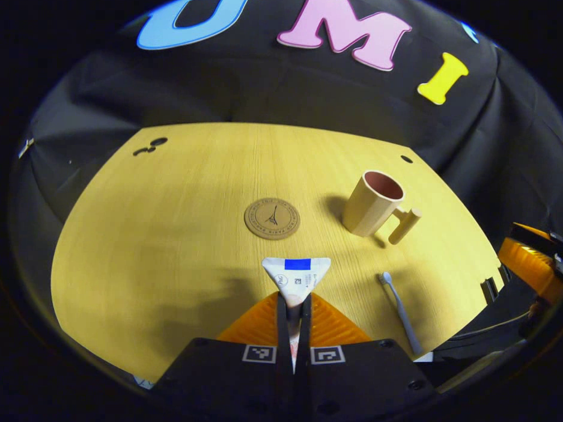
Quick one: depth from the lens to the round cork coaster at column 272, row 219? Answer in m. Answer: about 0.312 m
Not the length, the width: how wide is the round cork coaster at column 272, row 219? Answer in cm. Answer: about 9.2 cm
